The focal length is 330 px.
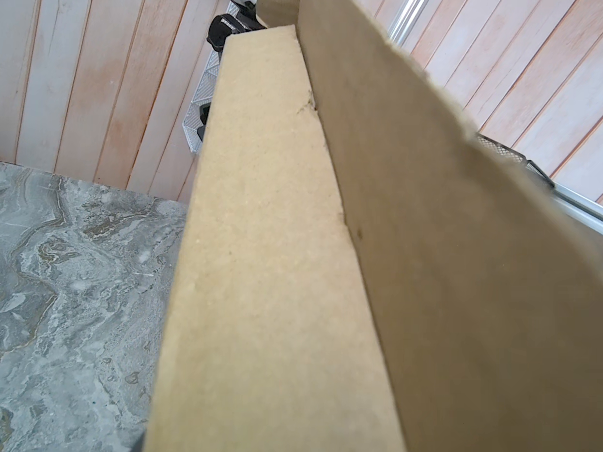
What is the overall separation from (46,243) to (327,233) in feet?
1.581

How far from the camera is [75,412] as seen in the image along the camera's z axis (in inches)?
11.47

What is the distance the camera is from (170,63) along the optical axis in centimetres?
60.3

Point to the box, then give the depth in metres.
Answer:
[283,281], 0.078 metres

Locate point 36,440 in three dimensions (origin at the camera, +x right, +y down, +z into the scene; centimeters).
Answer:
(-22.4, 17.0, 26.0)

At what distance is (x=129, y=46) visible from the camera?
1.832ft

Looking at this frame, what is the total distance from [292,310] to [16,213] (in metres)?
0.534

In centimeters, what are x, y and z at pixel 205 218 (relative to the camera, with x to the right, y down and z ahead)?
(-2.9, -0.2, 9.4)

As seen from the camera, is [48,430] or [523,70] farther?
[523,70]

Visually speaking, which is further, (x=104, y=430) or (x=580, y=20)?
(x=580, y=20)

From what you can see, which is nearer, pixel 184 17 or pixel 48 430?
pixel 48 430

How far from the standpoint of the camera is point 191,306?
2.94 inches

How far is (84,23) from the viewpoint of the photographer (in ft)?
1.678

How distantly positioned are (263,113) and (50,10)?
1.955 ft

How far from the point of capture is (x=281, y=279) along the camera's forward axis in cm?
7.9

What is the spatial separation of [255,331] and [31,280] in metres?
0.431

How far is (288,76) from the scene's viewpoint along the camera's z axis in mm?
160

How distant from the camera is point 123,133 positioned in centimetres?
62.8
